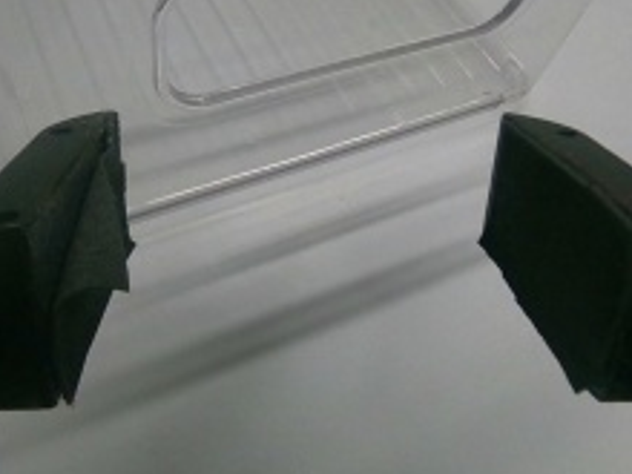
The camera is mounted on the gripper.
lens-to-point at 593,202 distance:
8.4 cm
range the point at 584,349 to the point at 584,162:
2.6 cm
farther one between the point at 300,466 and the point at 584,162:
The point at 300,466
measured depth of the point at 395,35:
19.5 cm
